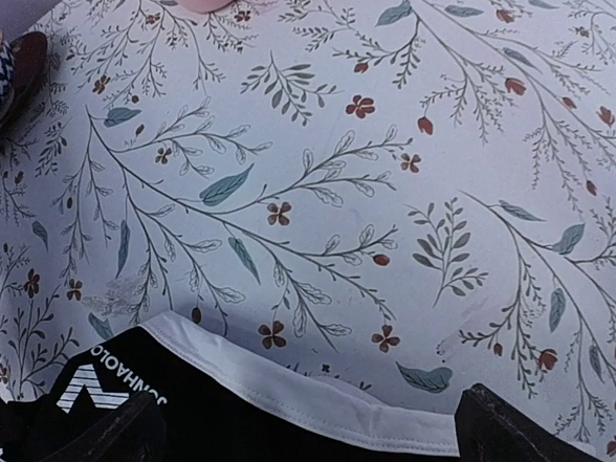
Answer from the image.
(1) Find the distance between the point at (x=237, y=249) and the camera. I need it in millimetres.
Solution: about 183 millimetres
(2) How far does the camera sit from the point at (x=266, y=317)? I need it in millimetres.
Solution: about 172 millimetres
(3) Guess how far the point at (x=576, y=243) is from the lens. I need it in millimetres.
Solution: about 159 millimetres
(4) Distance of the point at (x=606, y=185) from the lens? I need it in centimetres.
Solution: about 16 centimetres
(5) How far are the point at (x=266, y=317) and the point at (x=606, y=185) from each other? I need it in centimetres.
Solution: about 22 centimetres
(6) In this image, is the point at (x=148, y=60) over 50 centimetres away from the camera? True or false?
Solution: false
